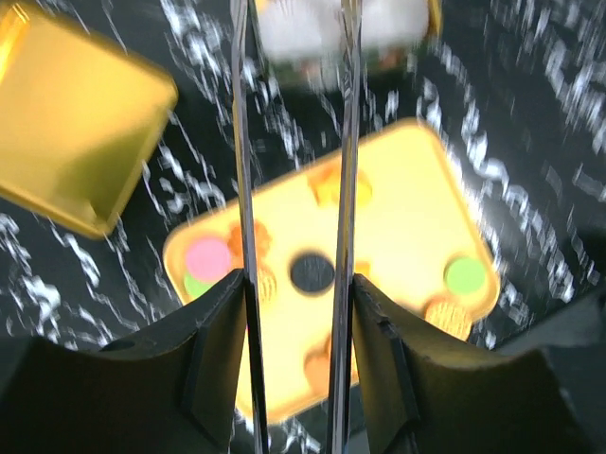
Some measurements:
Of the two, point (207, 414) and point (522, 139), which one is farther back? Point (522, 139) lies farther out.
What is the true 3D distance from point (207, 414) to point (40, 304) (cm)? Best guess: 37.3 cm.
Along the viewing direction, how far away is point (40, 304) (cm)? About 36.7 cm from the camera.
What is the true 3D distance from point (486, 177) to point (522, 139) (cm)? 5.9 cm
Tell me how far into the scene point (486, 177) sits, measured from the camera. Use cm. Roughly 40.3 cm from the viewpoint.
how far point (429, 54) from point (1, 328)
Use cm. Best guess: 52.2 cm.
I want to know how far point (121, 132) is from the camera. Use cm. It's roughly 36.4 cm from the lens.
